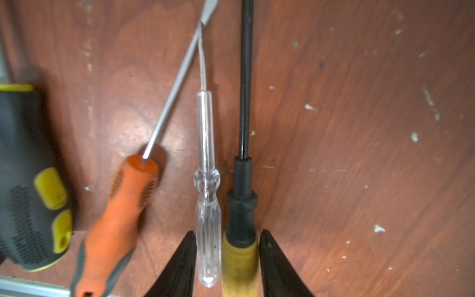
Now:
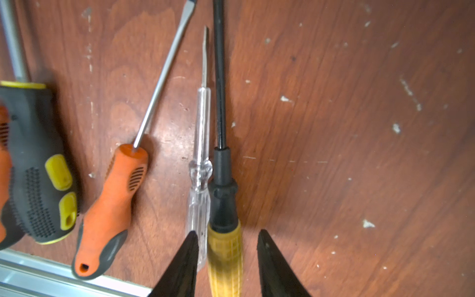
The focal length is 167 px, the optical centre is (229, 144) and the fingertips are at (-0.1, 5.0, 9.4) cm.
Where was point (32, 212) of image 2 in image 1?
[20, 238]
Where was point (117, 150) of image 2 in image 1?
[125, 163]
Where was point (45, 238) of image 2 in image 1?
[35, 265]
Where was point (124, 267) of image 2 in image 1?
[124, 284]
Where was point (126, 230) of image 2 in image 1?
[133, 249]
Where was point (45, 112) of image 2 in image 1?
[33, 119]
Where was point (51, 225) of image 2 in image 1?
[43, 249]
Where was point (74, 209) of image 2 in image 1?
[69, 229]
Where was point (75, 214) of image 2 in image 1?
[70, 234]
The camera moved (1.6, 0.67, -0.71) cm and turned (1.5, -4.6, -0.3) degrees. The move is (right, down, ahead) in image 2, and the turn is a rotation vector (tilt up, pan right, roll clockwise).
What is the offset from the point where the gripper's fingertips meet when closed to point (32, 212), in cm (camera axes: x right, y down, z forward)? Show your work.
Same point in image 1: (20, 238)
Lens distortion: small
Corrected for the turn = (20, 238) rotated by (-1.5, 4.6, 0.3) degrees = (48, 234)
Disparity in y = 234 − 212 = 22 px
Pixels from centre = 234 − 144 = 90 px
Depth = (focal length × move down − pixels from centre × move ahead) ÷ disparity = (167 × 0.67 − 90 × (-0.71)) ÷ 22 = (111.89 − (-63.9)) ÷ 22 = 175.79 ÷ 22 = 8.0 cm
Right of the camera ≈ -9.5 cm
Down from the camera ≈ 3.0 cm
From the fingertips = (right, down, depth) − fingertips = (-9.5, 3.0, 8.0) − (-0.1, 5.0, 9.4) = (-9.4, -2.0, -1.4) cm
Is that point where the fingertips would close? no
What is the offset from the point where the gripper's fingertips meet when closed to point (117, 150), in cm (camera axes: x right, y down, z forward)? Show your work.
Same point in image 1: (125, 163)
Lens distortion: small
Corrected for the turn = (125, 163) rotated by (-1.5, 4.6, 0.3) degrees = (142, 166)
Disparity in x = 142 − 117 = 25 px
Pixels from centre = 142 − 229 = -87 px
Depth = (focal length × move right − pixels from centre × move ahead) ÷ disparity = (167 × 1.6 − (-87) × (-0.71)) ÷ 25 = (267.2 − 61.77) ÷ 25 = 205.43 ÷ 25 = 8.2 cm
Right of the camera = (x − centre x) × depth ÷ focal length = (117 − 229) × 8.2 ÷ 167 = -5.5 cm
Down from the camera = (y − centre y) × depth ÷ focal length = (150 − 144) × 8.2 ÷ 167 = 0.3 cm
From the fingertips = (right, down, depth) − fingertips = (-5.5, 0.3, 8.2) − (-0.1, 5.0, 9.4) = (-5.4, -4.7, -1.2) cm
Is that point where the fingertips would close? no
